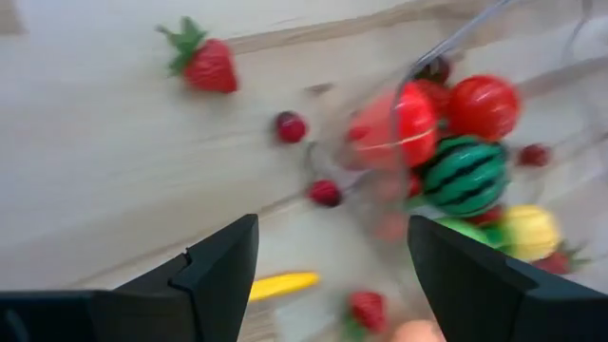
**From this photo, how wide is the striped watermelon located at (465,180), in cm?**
The striped watermelon located at (465,180): about 6 cm.

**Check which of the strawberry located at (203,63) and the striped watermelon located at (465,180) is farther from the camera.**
The striped watermelon is more distant.

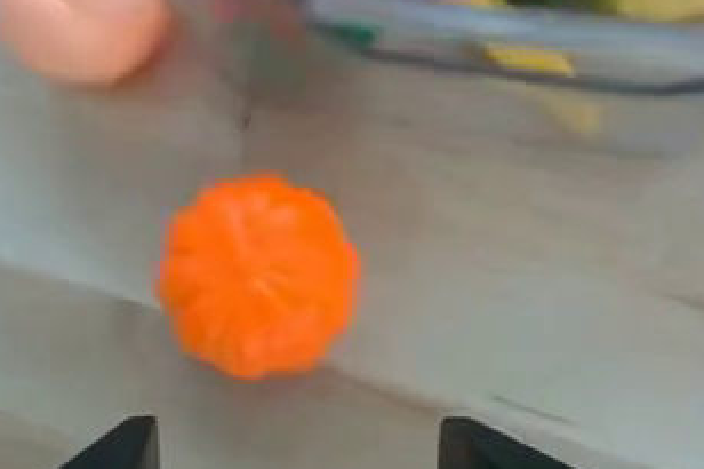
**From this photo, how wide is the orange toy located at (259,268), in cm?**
The orange toy located at (259,268): about 5 cm.

